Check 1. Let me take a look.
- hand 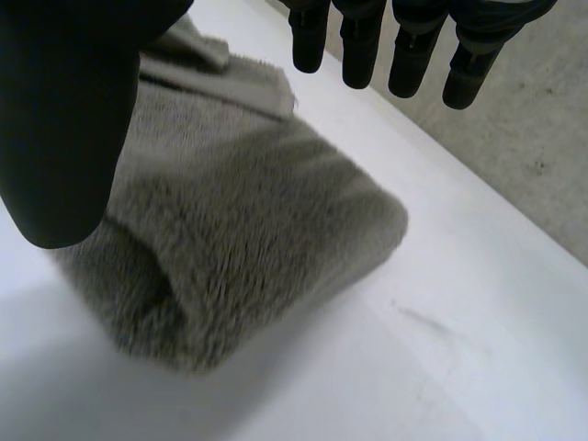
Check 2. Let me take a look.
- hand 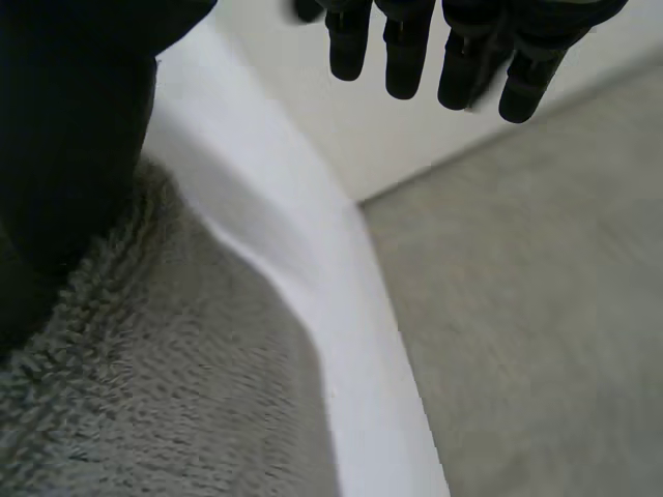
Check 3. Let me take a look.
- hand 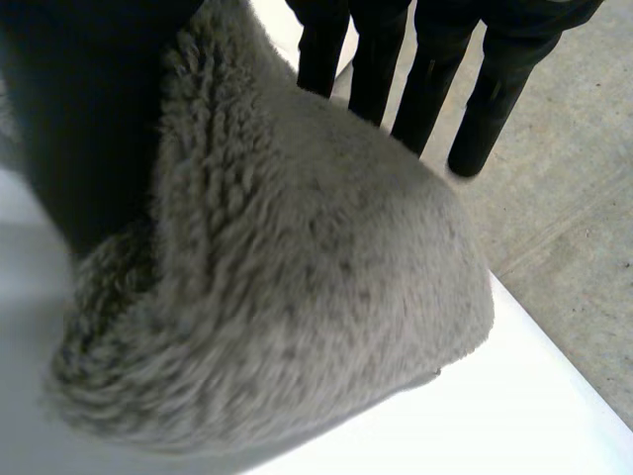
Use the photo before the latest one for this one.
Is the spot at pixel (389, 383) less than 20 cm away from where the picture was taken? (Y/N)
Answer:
N
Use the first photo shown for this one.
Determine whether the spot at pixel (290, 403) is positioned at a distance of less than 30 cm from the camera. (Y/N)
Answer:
Y
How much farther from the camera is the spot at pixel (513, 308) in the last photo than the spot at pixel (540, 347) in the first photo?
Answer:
27.9 cm
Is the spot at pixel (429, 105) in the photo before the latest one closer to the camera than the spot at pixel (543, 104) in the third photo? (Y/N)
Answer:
N
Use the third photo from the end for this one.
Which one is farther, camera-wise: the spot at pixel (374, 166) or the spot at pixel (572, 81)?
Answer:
The spot at pixel (572, 81)
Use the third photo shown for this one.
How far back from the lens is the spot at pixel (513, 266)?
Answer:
About 65.7 cm
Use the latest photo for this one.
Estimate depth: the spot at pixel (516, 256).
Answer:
About 65.6 cm
